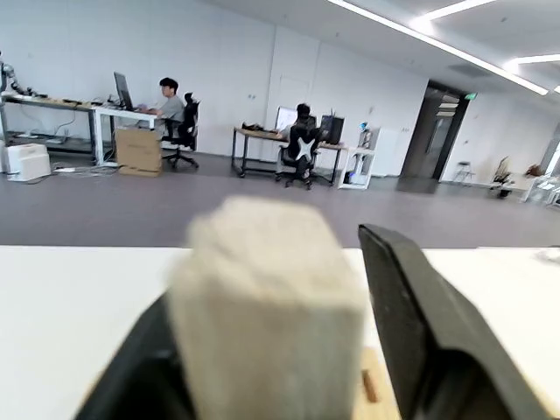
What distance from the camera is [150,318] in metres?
0.060

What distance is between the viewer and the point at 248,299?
56mm

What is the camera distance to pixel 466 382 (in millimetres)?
51

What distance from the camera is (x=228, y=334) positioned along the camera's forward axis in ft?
0.188

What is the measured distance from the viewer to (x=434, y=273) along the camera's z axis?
6.5 cm

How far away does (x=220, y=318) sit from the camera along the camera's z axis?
0.057 meters

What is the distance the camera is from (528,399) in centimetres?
4.4

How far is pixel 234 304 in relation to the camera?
0.185 feet

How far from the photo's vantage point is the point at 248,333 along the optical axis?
2.28 inches
